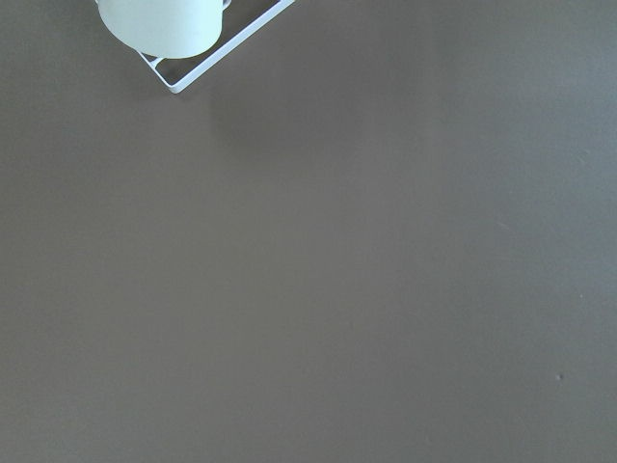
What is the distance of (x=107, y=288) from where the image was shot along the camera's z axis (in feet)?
1.062

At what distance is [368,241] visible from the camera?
35.2 cm

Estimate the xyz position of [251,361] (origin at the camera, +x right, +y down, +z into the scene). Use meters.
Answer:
(-0.043, 0.095, 0.337)

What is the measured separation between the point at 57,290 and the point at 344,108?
0.827ft

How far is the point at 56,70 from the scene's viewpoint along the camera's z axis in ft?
1.062

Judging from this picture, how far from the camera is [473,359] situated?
36.2 cm

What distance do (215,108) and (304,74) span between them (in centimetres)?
7.3

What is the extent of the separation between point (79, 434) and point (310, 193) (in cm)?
24.2

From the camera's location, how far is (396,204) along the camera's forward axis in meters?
0.356

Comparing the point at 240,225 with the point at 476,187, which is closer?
the point at 240,225

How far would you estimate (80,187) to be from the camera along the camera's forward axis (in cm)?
32.3

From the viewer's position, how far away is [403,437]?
13.87 inches

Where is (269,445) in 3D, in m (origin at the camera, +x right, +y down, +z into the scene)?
(-0.030, 0.158, 0.336)

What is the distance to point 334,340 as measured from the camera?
0.346m

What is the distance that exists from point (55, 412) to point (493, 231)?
35.9cm

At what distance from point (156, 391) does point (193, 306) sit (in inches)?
2.61

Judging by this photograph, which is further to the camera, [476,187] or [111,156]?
[476,187]

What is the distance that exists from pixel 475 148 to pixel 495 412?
0.706 feet

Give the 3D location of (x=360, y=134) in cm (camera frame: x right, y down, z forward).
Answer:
(4.0, -7.8, 35.3)

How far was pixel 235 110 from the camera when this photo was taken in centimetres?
34.0

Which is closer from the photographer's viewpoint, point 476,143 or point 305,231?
point 305,231
